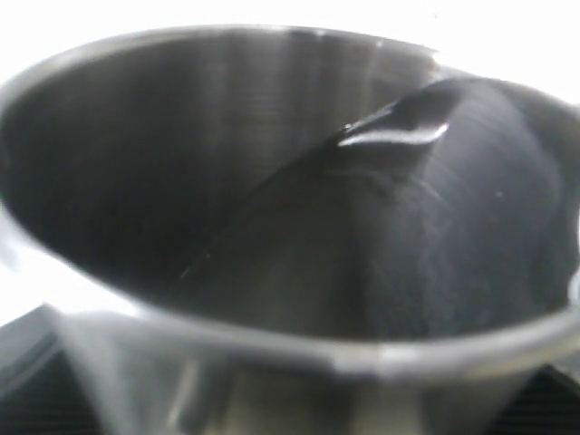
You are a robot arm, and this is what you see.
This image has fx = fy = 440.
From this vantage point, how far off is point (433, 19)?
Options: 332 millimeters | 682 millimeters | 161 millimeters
682 millimeters
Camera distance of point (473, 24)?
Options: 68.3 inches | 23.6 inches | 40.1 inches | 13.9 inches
23.6 inches
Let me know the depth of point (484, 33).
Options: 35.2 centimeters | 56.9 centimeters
56.9 centimeters
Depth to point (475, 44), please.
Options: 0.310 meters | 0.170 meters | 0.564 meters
0.564 meters
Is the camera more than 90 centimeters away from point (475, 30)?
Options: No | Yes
No
